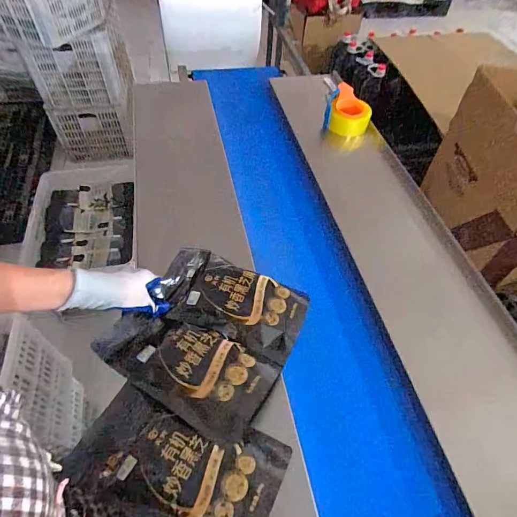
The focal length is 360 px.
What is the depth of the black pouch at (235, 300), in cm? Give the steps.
Endpoints: (164, 274), (299, 331)
Real size ≈ 24.5 cm
Size in pixels = √((299 - 164)² + (331 - 274)²) = 147 px
Distance from the camera = focal length × real size / size in pixels = 360 × 24.5 / 147 = 60.0 cm
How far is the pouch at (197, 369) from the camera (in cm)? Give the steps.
Endpoints: (117, 321), (259, 411)
Real size ≈ 24.6 cm
Size in pixels = √((259 - 117)² + (411 - 321)²) = 168 px
Distance from the camera = focal length × real size / size in pixels = 360 × 24.6 / 168 = 52.7 cm
